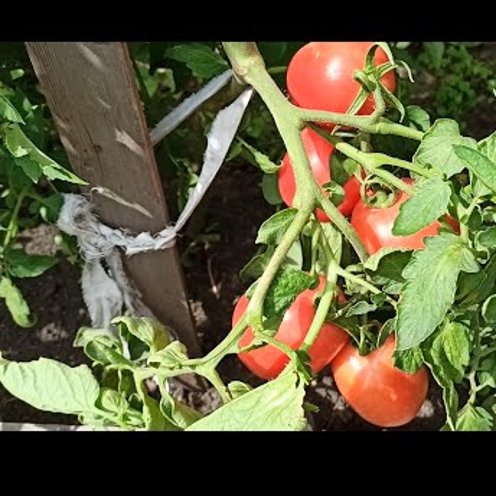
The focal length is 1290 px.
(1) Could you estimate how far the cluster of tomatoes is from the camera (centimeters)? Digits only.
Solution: 89.1
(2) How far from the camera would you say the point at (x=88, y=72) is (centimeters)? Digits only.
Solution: 89.8
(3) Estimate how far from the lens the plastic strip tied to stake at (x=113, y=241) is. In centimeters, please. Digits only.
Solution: 101.8
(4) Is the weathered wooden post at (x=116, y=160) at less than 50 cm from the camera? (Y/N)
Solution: N
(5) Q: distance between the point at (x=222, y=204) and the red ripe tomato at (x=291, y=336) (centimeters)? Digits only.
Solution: 40.6
